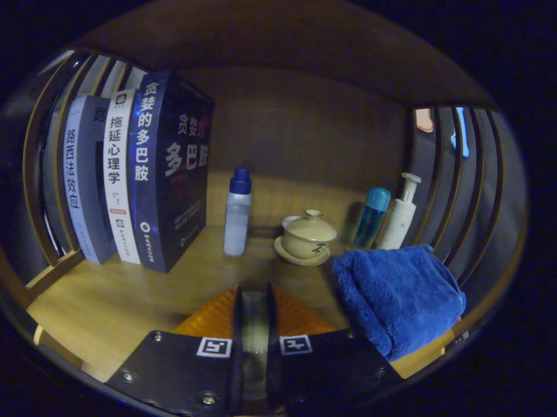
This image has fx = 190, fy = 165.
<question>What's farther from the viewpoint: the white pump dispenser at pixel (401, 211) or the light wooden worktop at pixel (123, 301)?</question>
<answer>white pump dispenser</answer>
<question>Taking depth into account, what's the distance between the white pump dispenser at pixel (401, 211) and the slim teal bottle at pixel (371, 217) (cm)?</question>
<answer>6.5</answer>
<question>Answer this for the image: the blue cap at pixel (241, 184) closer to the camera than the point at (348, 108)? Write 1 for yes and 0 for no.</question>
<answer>1</answer>
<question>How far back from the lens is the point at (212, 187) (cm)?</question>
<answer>32.8</answer>
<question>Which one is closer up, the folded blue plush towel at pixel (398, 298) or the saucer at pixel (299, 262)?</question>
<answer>folded blue plush towel</answer>
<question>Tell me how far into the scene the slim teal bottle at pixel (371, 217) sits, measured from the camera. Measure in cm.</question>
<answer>28.0</answer>
